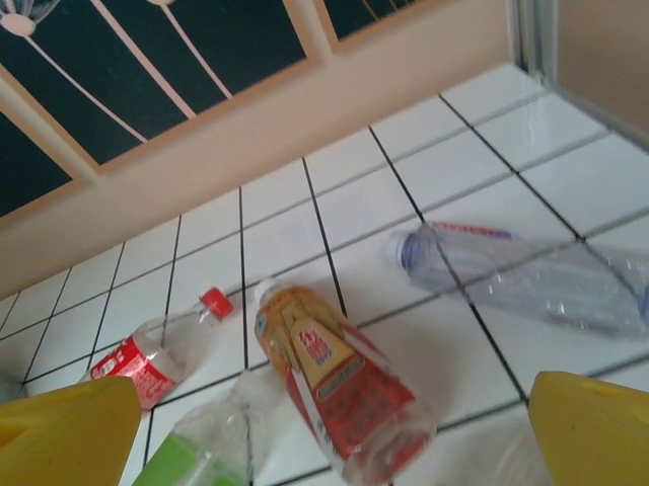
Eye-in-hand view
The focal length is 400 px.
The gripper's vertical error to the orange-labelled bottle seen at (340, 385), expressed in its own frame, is 108 millimeters down.
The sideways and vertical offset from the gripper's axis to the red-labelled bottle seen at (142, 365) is 156 millimeters to the left and 166 millimeters down.
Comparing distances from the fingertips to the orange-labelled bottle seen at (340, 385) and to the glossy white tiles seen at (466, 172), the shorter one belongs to the orange-labelled bottle.
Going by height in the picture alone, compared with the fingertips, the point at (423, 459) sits lower.
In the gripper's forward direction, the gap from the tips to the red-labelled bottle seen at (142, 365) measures 187 millimeters.
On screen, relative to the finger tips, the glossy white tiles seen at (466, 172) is higher.
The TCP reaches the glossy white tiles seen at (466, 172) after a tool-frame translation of 144 millimeters to the right, 43 millimeters down and 336 millimeters forward.
